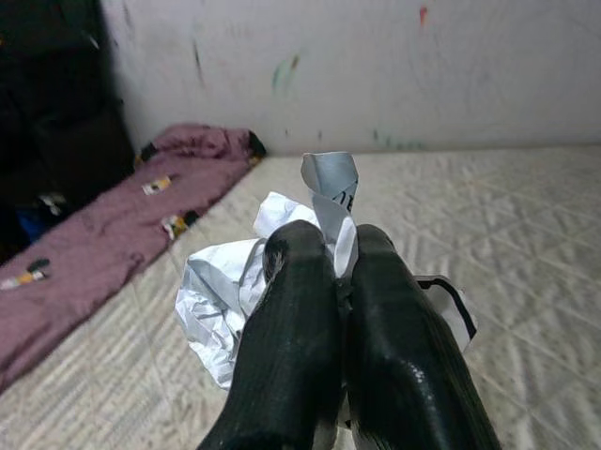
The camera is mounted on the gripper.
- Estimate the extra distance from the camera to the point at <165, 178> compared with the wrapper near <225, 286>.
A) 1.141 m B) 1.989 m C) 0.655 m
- A
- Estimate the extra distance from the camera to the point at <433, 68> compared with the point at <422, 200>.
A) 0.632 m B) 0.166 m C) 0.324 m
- B
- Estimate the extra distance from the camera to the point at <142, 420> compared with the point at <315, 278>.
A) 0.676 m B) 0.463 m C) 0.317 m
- B
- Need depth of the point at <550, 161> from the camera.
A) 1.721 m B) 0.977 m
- B
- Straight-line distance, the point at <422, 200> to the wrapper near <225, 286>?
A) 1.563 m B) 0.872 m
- B
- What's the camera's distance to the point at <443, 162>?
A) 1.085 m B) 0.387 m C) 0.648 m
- A
